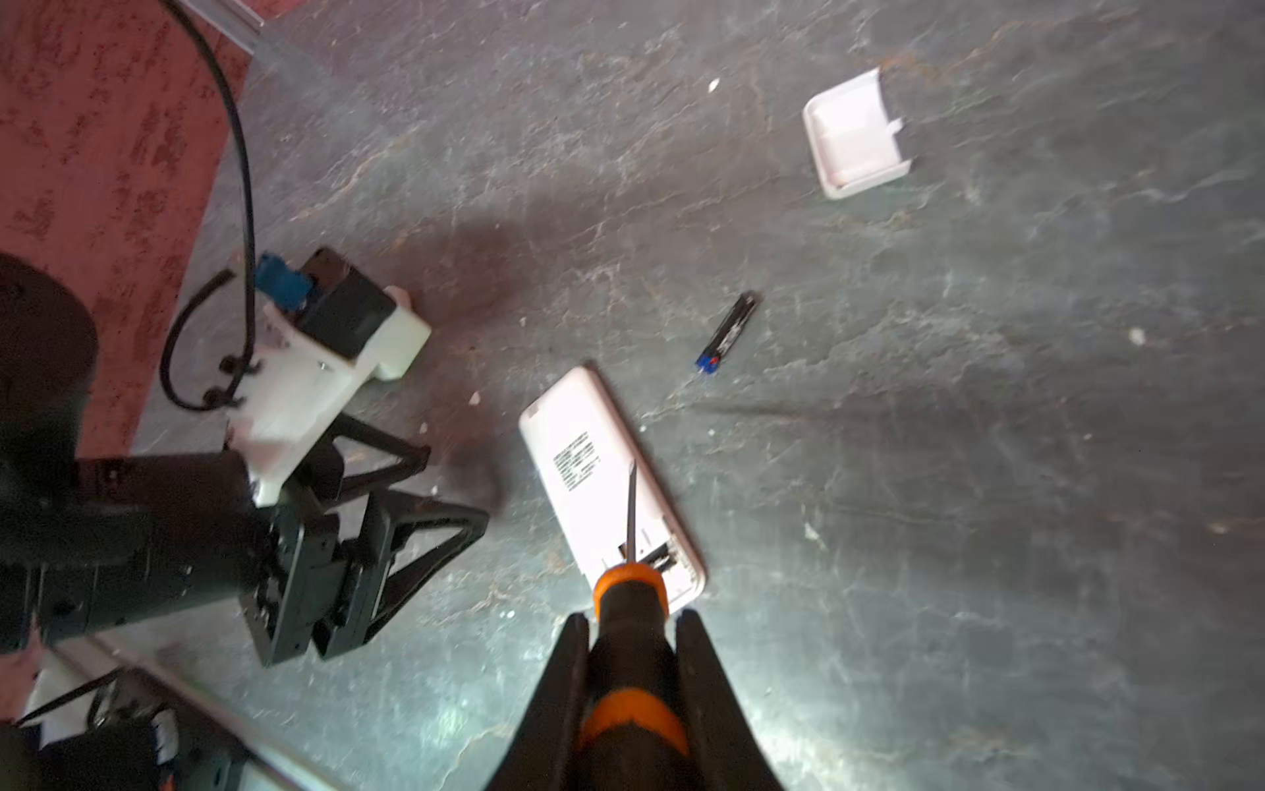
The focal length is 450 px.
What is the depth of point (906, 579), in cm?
18.3
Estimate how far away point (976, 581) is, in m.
0.173
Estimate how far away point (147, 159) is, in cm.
56.5
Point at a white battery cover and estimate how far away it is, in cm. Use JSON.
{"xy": [855, 134], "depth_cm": 22.7}
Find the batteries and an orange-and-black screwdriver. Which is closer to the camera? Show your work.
Batteries: at (726, 332), depth ≈ 23.0 cm
Orange-and-black screwdriver: at (628, 583), depth ≈ 9.3 cm
Compare the depths: 9.3 < 23.0
Closer to the camera: orange-and-black screwdriver
